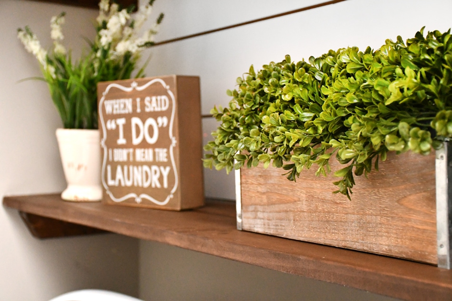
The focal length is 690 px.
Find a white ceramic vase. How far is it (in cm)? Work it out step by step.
Position in the image: (81, 163)
Edges: (76, 129), (85, 200)
Apparent size = √((85 − 76)² + (200 − 129)²) = 72 px
Real size ≈ 10.8 cm
Depth = focal length × real size ÷ apparent size = 690 × 10.8 ÷ 72 = 103.5 cm
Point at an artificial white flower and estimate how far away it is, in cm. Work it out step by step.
Position in the image: (57, 27)
Edges: (55, 40), (58, 15)
Apparent size = √((58 − 55)² + (40 − 15)²) = 25 px
Real size ≈ 3.8 cm
Depth = focal length × real size ÷ apparent size = 690 × 3.8 ÷ 25 = 104.9 cm
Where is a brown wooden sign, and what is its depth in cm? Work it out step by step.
Position in the image: (152, 142)
Edges: (145, 78), (158, 208)
Apparent size = √((158 − 145)² + (208 − 78)²) = 131 px
Real size ≈ 17.8 cm
Depth = focal length × real size ÷ apparent size = 690 × 17.8 ÷ 131 = 93.8 cm
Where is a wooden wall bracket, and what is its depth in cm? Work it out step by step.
Position in the image: (54, 227)
Edges: (22, 219), (107, 232)
Apparent size = √((107 − 22)² + (232 − 219)²) = 86 px
Real size ≈ 14.0 cm
Depth = focal length × real size ÷ apparent size = 690 × 14.0 ÷ 86 = 112.3 cm
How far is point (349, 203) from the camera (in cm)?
69.9
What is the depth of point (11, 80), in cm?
110.2
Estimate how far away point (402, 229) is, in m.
0.669
